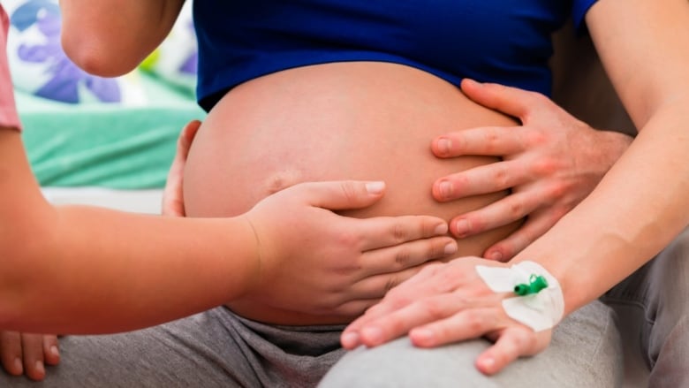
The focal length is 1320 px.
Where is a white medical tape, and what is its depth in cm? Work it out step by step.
Position in the image: (529, 304)
Endpoints: (477, 265), (561, 318)
Span in the image = √((561 - 477)² + (318 - 265)²) = 99 px
Real span ≈ 8.5 cm
Distance = focal length · real span / span in the image = 1320 · 8.5 / 99 = 113.3 cm
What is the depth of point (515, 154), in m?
1.317
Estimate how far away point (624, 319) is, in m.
1.469
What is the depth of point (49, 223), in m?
1.019
